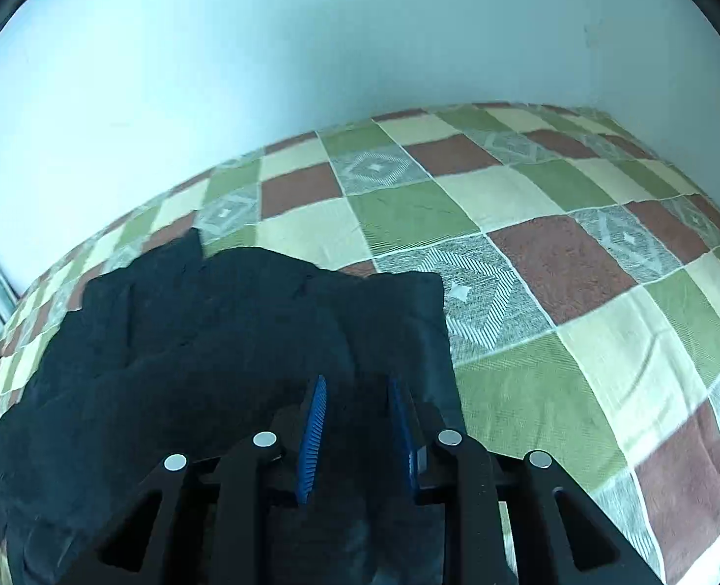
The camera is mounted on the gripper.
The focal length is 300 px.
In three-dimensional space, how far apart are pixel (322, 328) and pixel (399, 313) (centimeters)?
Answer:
Close to 4.1 centimeters.
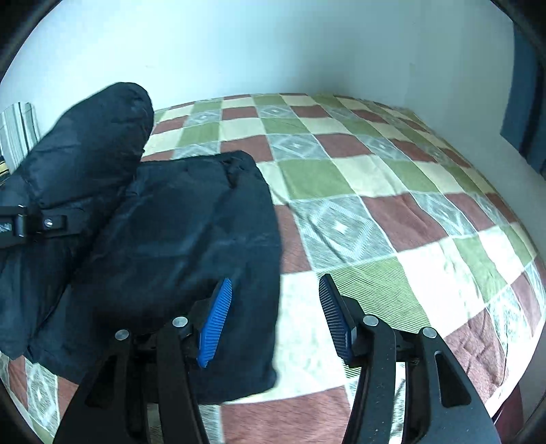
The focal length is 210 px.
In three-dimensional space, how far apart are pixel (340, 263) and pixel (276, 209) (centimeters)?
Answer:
Close to 9.0 centimeters.
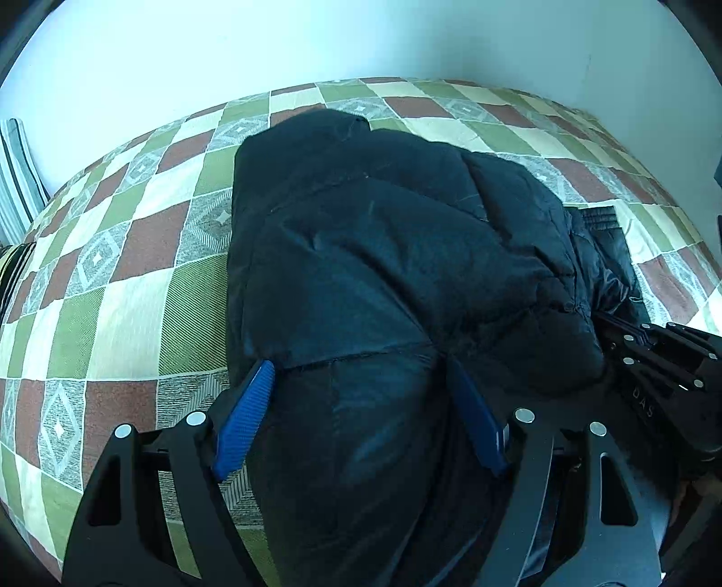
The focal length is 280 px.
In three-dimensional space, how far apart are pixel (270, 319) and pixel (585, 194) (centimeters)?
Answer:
Close to 38.7 centimeters.
